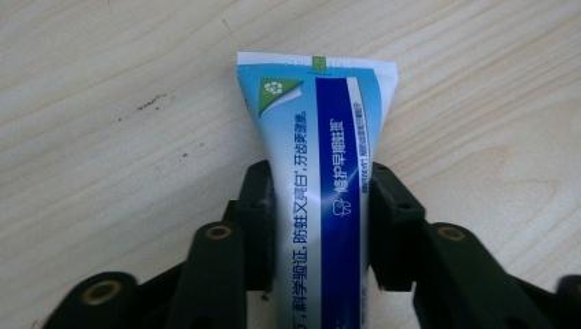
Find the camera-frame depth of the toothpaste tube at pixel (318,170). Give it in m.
The toothpaste tube at pixel (318,170) sits about 0.081 m away.

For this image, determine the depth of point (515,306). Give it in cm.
Close to 4.9 cm.

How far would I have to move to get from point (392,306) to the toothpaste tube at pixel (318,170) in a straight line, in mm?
They're about 63 mm apart.

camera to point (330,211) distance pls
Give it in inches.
Its depth is about 3.1 in.

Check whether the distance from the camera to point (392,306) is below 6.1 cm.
No

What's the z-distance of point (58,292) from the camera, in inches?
About 4.3 in from the camera.

